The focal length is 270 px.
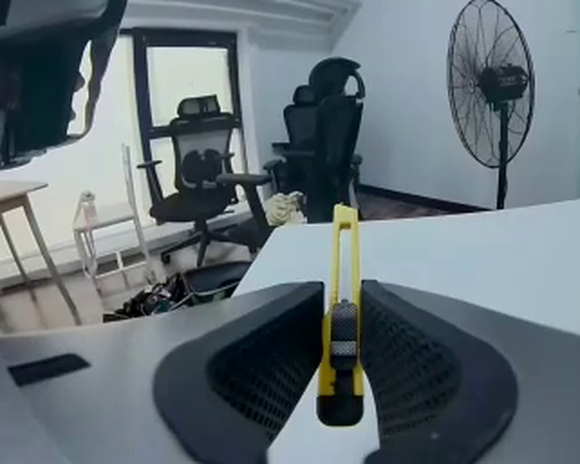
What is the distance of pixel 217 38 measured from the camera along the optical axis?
2150 mm

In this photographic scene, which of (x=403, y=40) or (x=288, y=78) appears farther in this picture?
(x=288, y=78)

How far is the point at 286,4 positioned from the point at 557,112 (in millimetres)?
2542

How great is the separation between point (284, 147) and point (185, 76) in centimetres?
116.6

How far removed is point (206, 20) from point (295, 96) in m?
1.123

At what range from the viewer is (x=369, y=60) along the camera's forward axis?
2.184 metres

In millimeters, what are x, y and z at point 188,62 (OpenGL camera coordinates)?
(-989, 1463, -2144)

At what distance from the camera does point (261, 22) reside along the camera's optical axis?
6.906 ft

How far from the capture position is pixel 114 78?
1.922m

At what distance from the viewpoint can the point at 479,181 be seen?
5.809 ft

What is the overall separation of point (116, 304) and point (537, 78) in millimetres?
3006

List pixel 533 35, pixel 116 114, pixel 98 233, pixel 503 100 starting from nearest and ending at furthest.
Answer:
pixel 503 100
pixel 533 35
pixel 116 114
pixel 98 233

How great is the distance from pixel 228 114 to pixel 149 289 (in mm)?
1360

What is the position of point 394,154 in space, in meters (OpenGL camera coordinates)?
(0.991, 0.710, -2.390)

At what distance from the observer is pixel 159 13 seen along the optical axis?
1750mm

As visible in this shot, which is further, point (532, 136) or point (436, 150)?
point (436, 150)

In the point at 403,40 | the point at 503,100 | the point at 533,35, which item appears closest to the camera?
the point at 503,100

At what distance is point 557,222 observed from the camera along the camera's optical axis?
27.5cm

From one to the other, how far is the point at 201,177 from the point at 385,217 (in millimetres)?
1577

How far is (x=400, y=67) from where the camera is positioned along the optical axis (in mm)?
1951

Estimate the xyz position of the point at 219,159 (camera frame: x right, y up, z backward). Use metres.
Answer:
(-0.561, 0.539, -2.094)

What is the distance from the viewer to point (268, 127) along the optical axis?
253.4 cm
